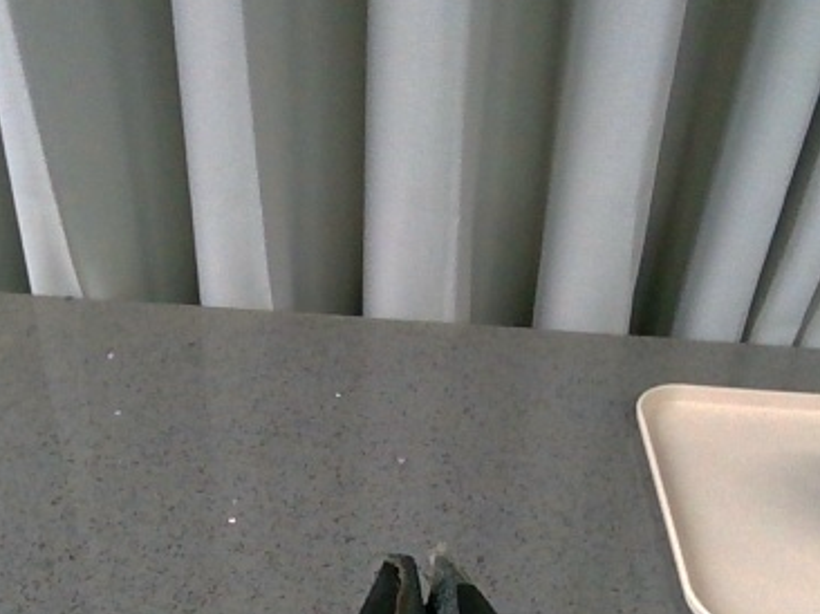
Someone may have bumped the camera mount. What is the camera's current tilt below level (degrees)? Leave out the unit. 25
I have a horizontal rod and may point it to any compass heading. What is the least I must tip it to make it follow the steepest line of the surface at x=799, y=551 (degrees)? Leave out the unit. 0
